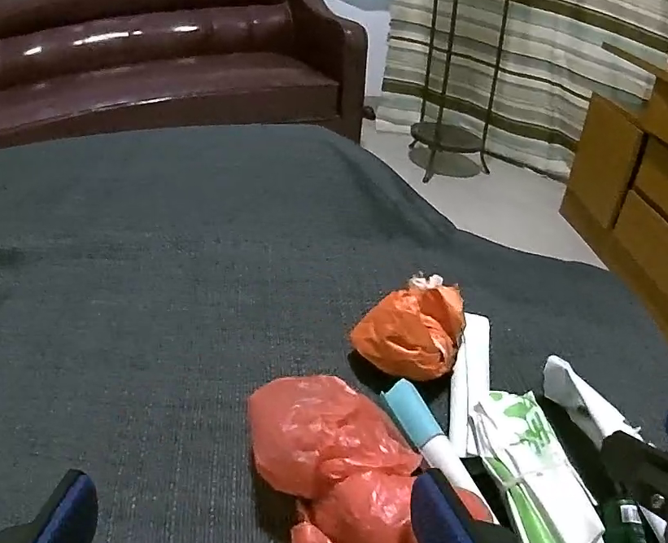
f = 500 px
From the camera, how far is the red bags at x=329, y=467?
13.5 cm.

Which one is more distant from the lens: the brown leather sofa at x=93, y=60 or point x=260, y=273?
The brown leather sofa at x=93, y=60.

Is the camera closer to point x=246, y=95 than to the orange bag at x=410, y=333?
No.

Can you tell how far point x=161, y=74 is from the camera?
161.0 cm.

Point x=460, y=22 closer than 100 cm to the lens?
No.

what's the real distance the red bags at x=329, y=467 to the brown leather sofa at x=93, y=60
192.9 cm.

